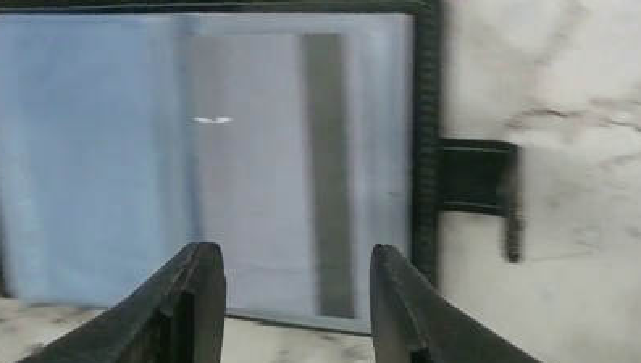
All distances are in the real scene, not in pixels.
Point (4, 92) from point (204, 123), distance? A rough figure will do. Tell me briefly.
About 70 mm apart.
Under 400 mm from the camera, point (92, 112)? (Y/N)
Y
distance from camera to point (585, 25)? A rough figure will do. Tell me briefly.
Around 181 mm.
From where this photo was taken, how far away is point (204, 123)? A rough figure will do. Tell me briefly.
Roughly 210 mm from the viewpoint.
